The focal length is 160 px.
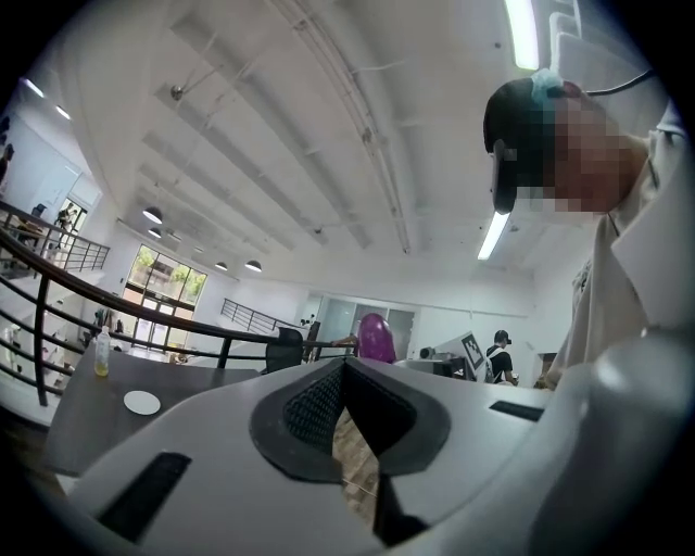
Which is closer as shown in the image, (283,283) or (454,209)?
(454,209)

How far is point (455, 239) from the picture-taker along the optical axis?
9.478 ft

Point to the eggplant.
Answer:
(377, 337)

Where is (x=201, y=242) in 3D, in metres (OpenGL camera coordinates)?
(-5.600, 1.394, -5.173)

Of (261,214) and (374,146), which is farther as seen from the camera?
(261,214)

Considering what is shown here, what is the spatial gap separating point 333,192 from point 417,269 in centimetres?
247.2

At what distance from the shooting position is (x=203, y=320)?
5.657 meters

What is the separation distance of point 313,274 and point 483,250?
436.1cm

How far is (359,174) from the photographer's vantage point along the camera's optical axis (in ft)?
7.826

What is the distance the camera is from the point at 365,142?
1.610 meters

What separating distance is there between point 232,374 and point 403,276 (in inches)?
142.78

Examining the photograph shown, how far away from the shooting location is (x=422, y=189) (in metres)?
2.185

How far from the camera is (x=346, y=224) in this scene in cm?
340.3

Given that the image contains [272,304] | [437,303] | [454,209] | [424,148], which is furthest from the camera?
[272,304]

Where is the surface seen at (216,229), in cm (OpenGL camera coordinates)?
(-458.9, 174.8, -491.4)

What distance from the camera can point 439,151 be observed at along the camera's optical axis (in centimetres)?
158.1

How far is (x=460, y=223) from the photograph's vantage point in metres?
2.469

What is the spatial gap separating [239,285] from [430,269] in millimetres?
7522
